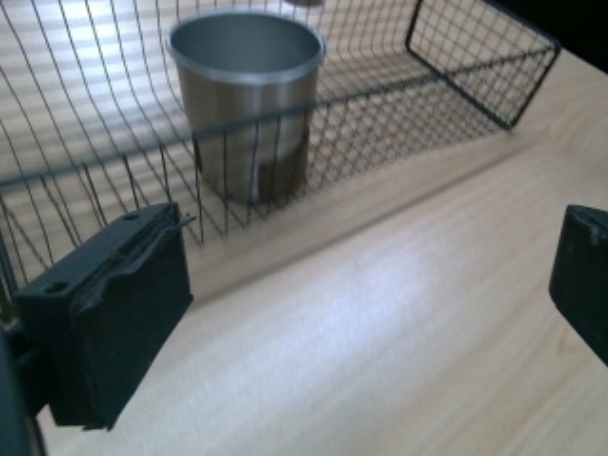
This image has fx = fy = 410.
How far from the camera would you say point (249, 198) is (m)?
The camera is 0.250 meters from point (249, 198).
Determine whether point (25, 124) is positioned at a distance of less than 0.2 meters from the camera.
no
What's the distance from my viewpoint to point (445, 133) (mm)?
I'd estimate 328 millimeters.
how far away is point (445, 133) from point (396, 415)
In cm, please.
Straight line: 22.9 centimeters.
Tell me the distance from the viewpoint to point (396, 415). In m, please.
Point (396, 415) sits about 0.186 meters away.
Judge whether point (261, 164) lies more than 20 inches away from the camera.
no
